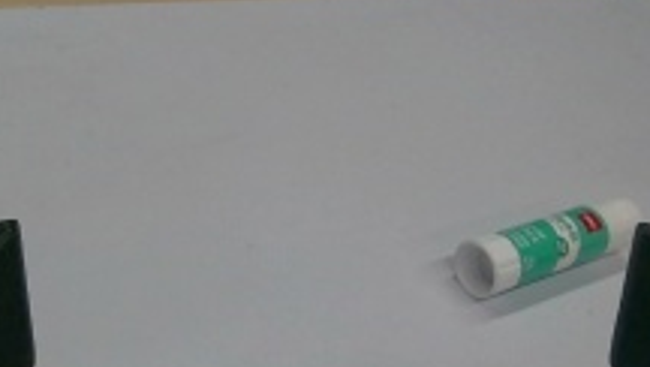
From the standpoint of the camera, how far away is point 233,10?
1.479ft

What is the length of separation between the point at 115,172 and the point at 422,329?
154 mm

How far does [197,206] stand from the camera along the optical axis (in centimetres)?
29.2

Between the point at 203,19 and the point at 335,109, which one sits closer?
the point at 335,109

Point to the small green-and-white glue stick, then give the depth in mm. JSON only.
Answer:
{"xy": [543, 245], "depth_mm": 286}

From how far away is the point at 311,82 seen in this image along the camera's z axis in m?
0.397

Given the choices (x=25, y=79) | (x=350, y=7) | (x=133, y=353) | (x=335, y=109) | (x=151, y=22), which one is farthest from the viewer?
(x=350, y=7)

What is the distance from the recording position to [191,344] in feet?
0.765

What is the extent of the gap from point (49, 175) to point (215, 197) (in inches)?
2.93

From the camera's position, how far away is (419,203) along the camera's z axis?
0.329 meters

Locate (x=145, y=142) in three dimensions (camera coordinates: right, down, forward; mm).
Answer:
(-89, -20, 320)

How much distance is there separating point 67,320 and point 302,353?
87mm

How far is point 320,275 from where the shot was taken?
0.275 metres

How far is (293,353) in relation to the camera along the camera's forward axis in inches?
9.47

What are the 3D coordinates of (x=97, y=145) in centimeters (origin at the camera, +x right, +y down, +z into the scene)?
(-11.0, -1.8, 31.0)

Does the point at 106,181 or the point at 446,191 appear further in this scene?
the point at 446,191

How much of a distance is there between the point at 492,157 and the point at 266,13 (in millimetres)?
188

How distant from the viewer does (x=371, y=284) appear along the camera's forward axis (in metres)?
0.278
